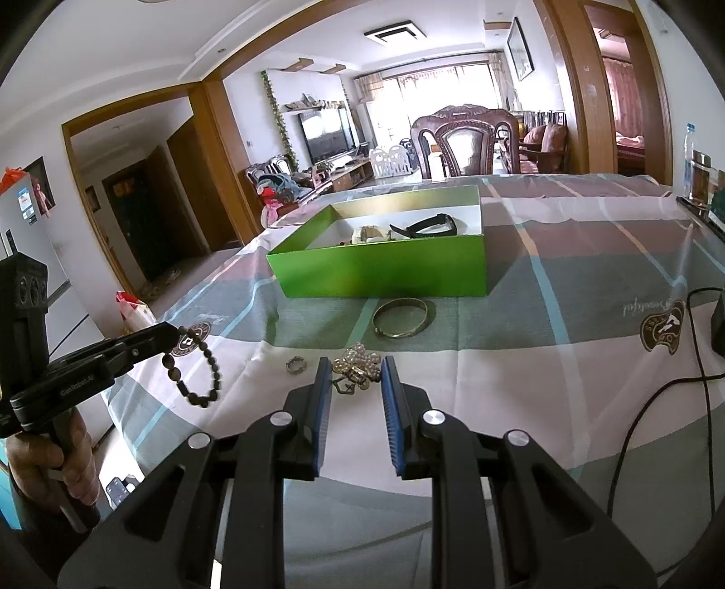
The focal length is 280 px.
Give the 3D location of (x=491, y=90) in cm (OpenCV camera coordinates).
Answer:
(264.2, -405.3, 395.9)

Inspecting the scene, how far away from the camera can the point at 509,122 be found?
2.589 feet

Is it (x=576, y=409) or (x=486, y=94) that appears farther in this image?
(x=486, y=94)

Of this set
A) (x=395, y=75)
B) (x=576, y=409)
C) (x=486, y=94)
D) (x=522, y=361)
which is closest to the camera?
(x=576, y=409)

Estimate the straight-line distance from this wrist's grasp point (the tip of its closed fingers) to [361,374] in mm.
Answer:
3

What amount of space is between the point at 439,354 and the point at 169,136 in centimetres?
460.3

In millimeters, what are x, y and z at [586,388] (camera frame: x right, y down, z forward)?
(178, 74, 155)

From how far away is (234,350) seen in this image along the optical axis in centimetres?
32.8

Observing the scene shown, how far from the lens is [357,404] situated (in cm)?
21.8

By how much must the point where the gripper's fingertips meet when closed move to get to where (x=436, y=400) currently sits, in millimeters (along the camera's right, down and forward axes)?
(59, 46, 71)

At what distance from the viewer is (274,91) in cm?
319.6

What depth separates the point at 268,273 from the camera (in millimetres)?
494

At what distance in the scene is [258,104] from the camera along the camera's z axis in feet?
10.11

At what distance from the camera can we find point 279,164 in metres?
3.52

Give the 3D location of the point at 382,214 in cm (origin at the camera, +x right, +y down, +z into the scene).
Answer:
(4.2, -14.2, 47.8)

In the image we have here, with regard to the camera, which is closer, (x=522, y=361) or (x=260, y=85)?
(x=522, y=361)

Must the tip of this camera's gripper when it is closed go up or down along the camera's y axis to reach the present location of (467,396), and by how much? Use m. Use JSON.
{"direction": "down", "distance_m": 0.042}

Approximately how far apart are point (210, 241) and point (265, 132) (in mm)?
1841

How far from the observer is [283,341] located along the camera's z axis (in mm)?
316

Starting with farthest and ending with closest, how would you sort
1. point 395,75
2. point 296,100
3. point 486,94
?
point 395,75 > point 486,94 > point 296,100

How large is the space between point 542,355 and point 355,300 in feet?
0.73

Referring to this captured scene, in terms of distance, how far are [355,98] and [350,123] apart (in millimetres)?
766

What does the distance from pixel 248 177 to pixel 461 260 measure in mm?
3392

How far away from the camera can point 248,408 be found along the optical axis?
0.790 ft

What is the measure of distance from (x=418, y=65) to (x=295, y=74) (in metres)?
2.56

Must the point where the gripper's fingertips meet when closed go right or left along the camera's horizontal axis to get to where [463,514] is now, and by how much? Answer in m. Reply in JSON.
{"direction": "right", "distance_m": 0.020}

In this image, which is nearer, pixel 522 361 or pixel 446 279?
pixel 522 361
